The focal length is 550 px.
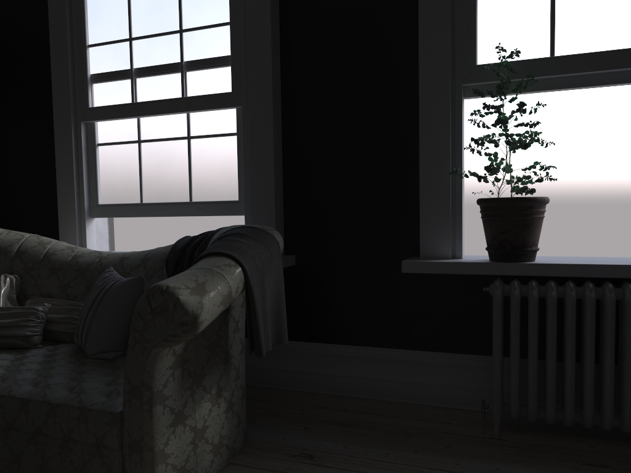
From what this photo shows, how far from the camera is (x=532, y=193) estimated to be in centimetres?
280

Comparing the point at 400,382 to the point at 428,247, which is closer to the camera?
the point at 428,247

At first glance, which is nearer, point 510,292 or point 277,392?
point 510,292

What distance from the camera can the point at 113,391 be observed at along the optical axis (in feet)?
7.72

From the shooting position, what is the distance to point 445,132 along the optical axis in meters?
3.11

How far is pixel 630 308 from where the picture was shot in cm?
261

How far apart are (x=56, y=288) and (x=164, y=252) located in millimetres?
800

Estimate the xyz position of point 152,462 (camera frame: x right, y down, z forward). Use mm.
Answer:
(-628, 827, 2104)

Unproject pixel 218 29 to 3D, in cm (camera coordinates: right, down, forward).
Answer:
(-65, -146, 365)

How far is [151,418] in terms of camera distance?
2.09 m

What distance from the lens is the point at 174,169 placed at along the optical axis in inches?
154

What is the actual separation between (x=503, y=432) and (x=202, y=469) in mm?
1597

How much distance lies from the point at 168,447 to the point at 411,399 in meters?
1.70

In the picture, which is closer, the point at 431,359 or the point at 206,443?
the point at 206,443

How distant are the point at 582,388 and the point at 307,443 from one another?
4.85ft

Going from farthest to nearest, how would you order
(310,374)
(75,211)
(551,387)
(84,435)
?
1. (75,211)
2. (310,374)
3. (551,387)
4. (84,435)

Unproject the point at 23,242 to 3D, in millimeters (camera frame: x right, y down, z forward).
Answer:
(-1967, -30, 3684)

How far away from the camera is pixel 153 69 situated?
386 centimetres

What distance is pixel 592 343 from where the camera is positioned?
8.80 ft

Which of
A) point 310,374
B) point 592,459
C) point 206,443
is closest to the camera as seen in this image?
point 206,443

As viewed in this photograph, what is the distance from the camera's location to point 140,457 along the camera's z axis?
83.0 inches

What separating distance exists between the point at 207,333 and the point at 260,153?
1.52 meters

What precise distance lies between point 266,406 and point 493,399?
1.35 meters
